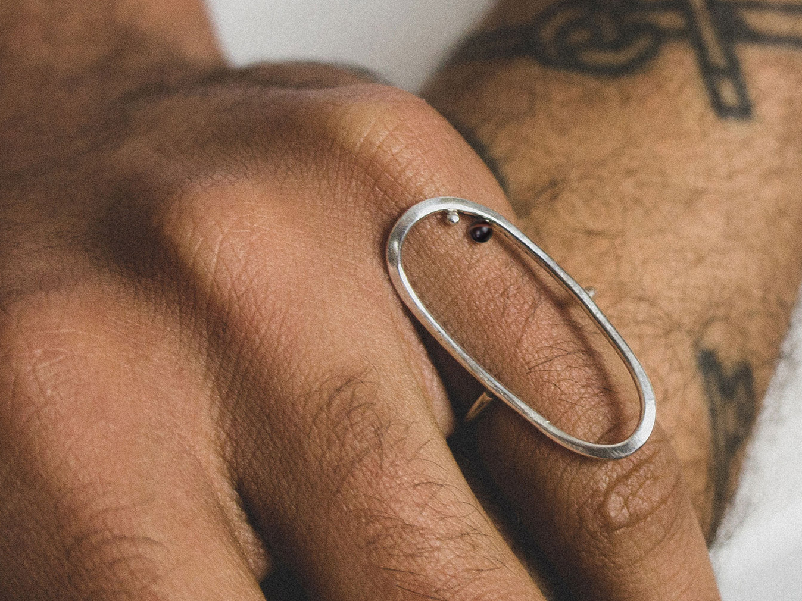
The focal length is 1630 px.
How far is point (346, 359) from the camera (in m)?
0.184
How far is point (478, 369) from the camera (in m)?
0.189
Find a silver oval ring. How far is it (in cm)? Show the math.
Position in the image: (478, 369)
Edges: (401, 216), (641, 447)
Apparent size = √((641 - 401)² + (447 - 216)²) = 333 px
True size ≈ 3.9 cm
Distance = focal length · true size / apparent size = 1630 · 3.9 / 333 = 19.1 cm
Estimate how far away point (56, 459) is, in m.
0.175
